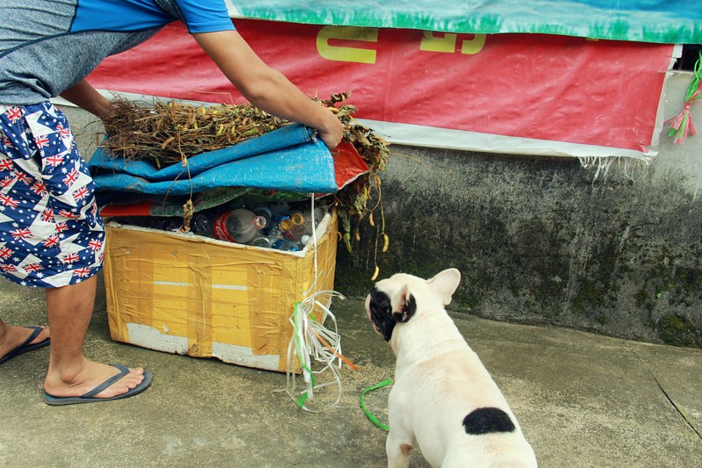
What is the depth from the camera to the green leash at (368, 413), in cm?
258.6
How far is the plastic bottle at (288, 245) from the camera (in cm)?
277.1
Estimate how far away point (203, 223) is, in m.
2.822
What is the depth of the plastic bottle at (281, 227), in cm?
284.2
